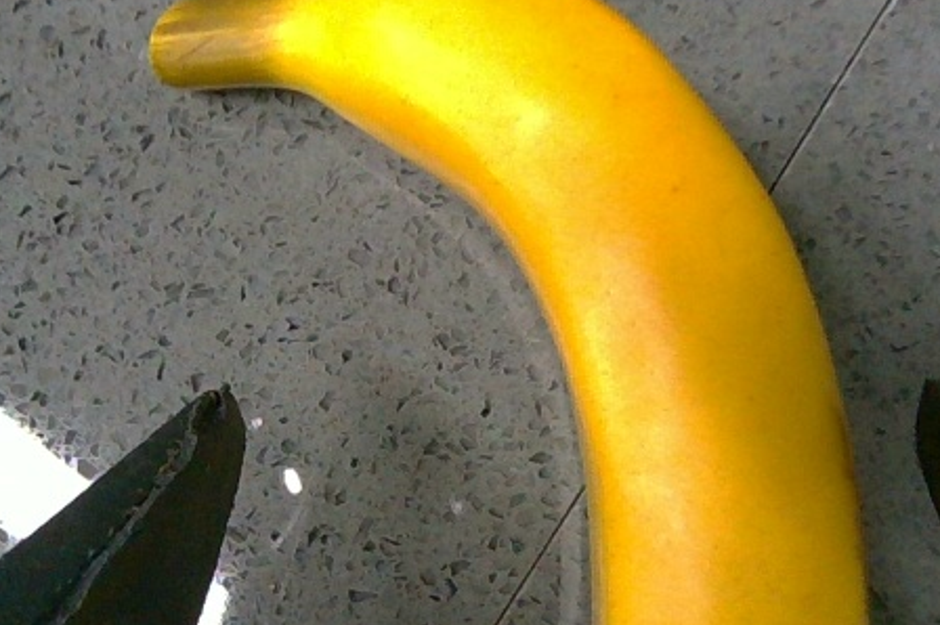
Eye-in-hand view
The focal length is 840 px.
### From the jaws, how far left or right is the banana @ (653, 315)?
right: 12 millimeters

